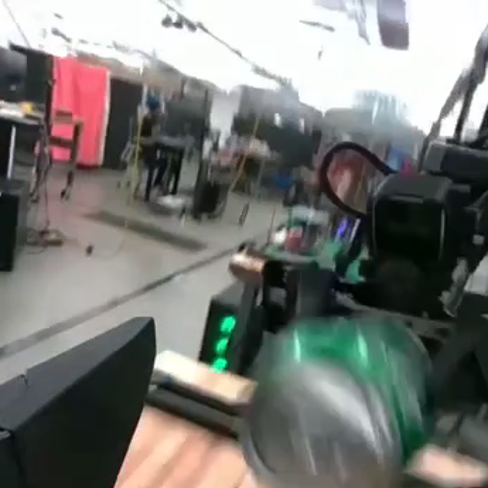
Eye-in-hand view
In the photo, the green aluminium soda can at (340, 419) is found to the right of the gripper.
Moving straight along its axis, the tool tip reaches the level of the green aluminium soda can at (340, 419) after 4.6 cm.
